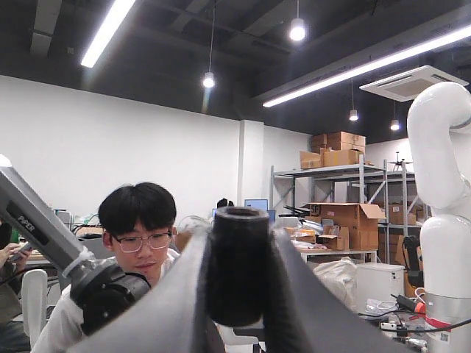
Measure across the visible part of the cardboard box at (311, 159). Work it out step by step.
Actual size ≈ 28.8 cm
Edge pixels: (300, 159), (321, 159)
Size in the image = 321 − 300 = 21 px
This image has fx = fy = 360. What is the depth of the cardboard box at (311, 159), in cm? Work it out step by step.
Depth = focal length × actual size ÷ size in the image = 360 × 28.8 ÷ 21 = 493.7 cm
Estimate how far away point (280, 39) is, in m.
4.09
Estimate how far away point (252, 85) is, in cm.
494.1
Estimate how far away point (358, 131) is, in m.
5.90
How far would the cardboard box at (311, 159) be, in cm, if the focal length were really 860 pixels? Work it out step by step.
Depth = focal length × actual size ÷ size in the image = 860 × 28.8 ÷ 21 = 1179.4 cm
